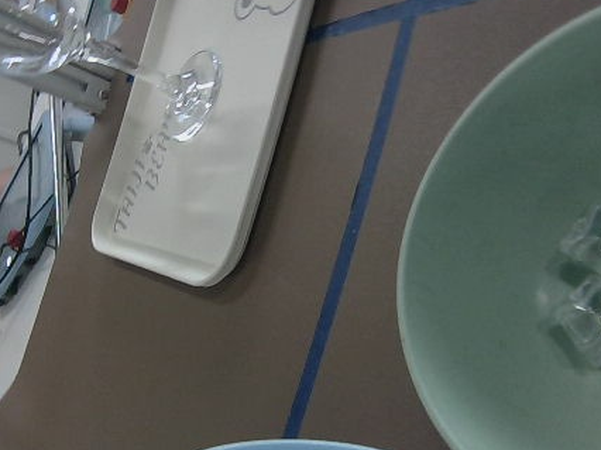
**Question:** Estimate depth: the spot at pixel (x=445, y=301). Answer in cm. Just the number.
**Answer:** 21.3

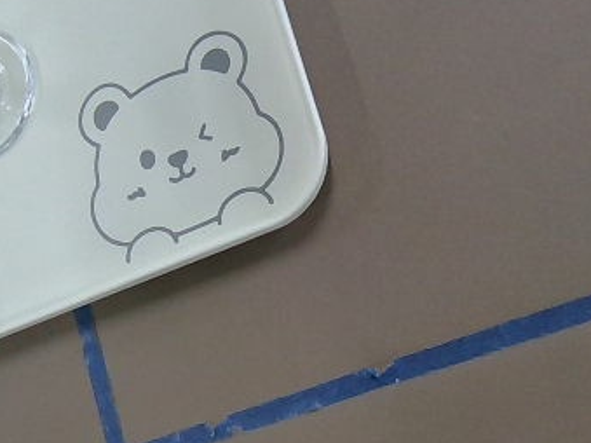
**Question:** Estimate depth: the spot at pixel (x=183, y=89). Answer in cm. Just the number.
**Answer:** 38.9

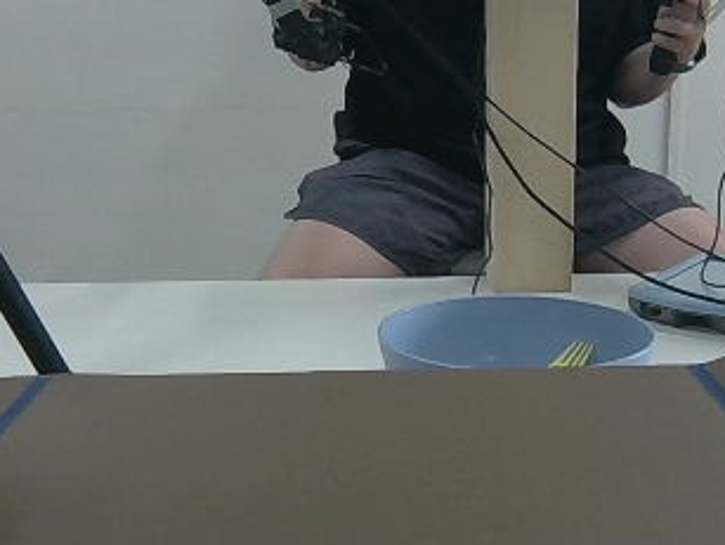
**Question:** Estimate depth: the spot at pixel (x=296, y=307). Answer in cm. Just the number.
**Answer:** 122.4

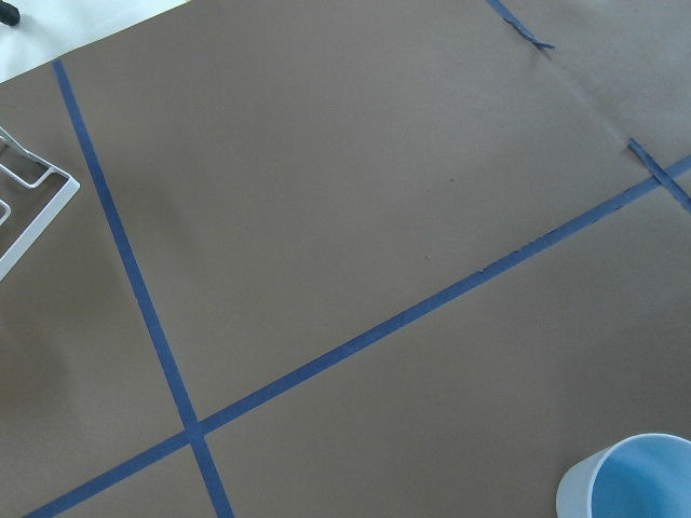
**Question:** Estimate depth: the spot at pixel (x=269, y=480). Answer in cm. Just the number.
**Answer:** 33.1

